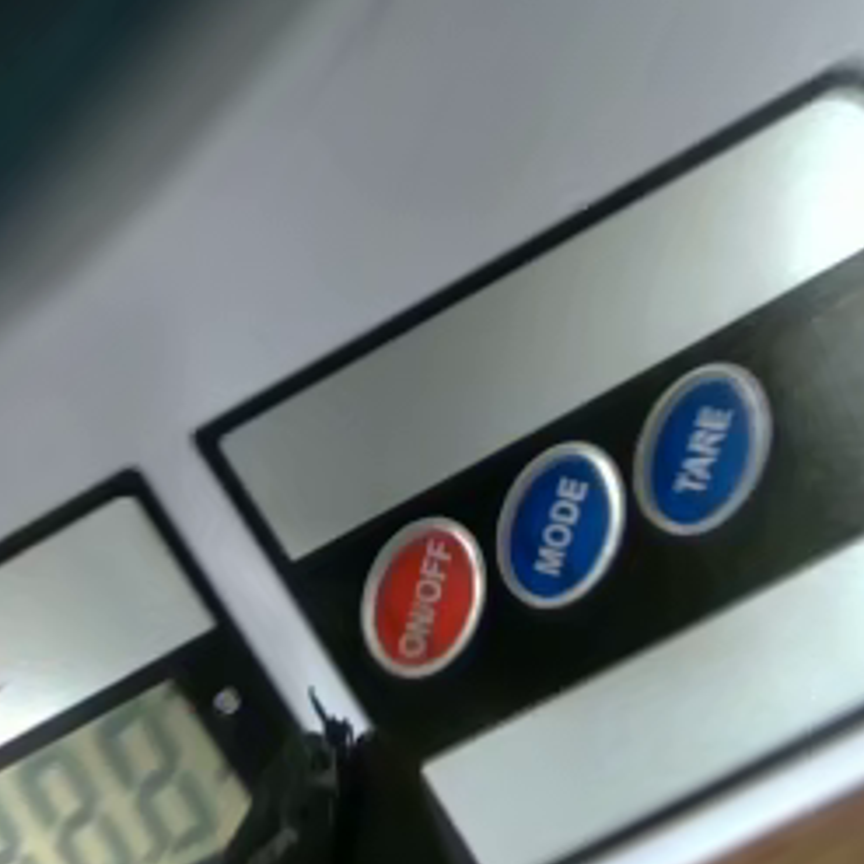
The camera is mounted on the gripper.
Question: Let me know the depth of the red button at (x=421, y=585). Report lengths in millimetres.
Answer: 106 millimetres.

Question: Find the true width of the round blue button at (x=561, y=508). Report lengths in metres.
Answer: I'd put it at 0.011 metres.

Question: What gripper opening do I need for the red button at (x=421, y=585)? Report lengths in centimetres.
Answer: 1.1 centimetres

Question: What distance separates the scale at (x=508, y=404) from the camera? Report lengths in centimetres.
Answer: 10.3 centimetres, roughly.

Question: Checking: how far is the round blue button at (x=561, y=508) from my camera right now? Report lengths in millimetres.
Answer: About 104 millimetres from the camera.

